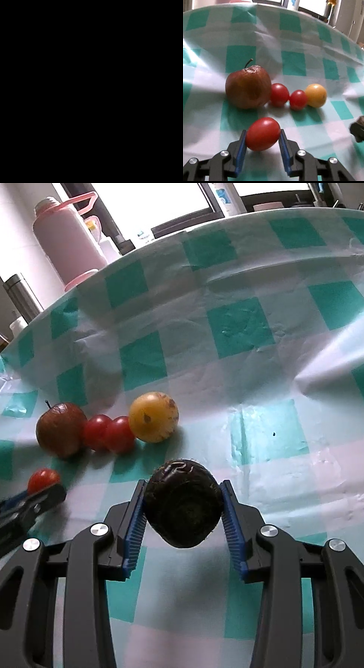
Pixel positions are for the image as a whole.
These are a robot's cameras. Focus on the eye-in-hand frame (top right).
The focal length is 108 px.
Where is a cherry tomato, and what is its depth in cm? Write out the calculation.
Position in the image: (263, 134)
Opposite edges: (247, 147), (277, 122)
Span in the image = √((277 - 247)² + (147 - 122)²) = 39 px
True span ≈ 3.9 cm
Distance from the camera = focal length · true span / span in the image = 108 · 3.9 / 39 = 10.8 cm
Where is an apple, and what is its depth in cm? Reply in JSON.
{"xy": [248, 88], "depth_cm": 13.5}
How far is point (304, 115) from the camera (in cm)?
17.4
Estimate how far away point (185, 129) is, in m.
0.11
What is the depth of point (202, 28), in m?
0.16
